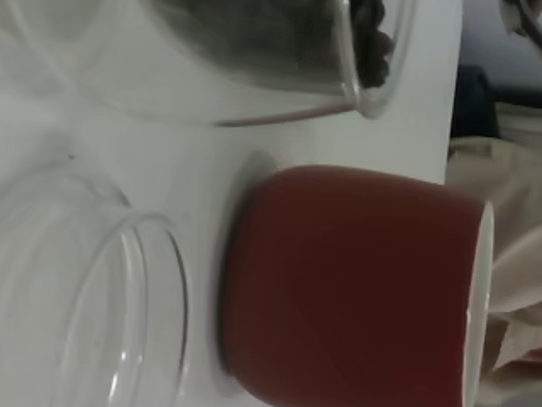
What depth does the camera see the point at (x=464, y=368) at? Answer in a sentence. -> In camera coordinates, the point at (x=464, y=368) has a depth of 0.338 m.
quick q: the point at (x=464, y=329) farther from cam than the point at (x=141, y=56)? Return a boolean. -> True
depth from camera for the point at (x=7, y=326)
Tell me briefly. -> The point at (x=7, y=326) sits 0.233 m from the camera.
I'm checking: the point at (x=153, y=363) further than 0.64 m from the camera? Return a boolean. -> False
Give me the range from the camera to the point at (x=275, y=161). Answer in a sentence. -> From the lens, the point at (x=275, y=161) is about 0.409 m away.
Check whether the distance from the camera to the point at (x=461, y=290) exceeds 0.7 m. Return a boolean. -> False
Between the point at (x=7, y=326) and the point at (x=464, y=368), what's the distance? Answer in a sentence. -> The 3D distance between the point at (x=7, y=326) and the point at (x=464, y=368) comes to 0.163 m.
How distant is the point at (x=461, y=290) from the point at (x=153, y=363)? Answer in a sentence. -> The segment joining the point at (x=153, y=363) and the point at (x=461, y=290) has a length of 0.101 m.
